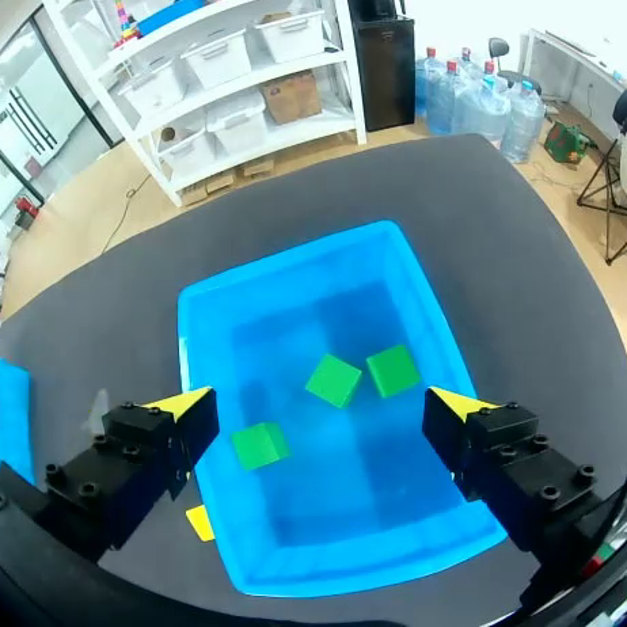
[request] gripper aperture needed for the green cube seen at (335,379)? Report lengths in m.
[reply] 0.030
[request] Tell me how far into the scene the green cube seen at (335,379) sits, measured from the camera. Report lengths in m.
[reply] 0.190
